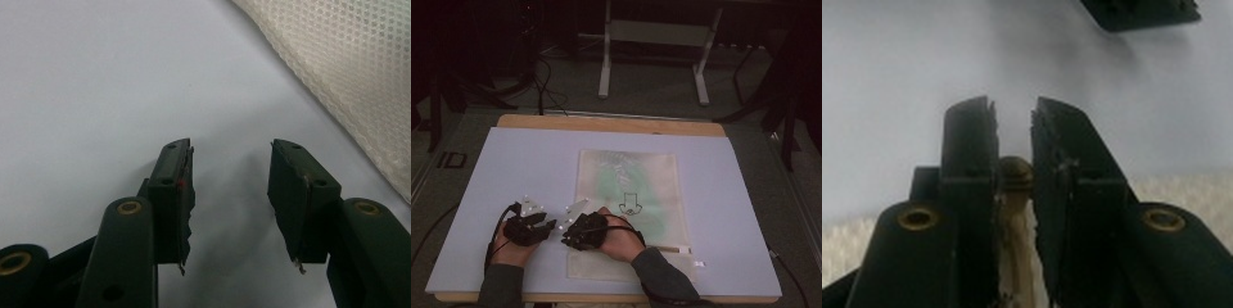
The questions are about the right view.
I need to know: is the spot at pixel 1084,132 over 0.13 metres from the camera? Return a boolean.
False
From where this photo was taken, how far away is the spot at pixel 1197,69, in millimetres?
About 155 millimetres.
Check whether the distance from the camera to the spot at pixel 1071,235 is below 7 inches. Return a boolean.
True
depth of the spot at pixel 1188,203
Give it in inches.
About 5.5 inches.
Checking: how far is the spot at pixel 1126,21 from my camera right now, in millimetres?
About 129 millimetres.
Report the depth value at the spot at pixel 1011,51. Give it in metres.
About 0.149 metres.
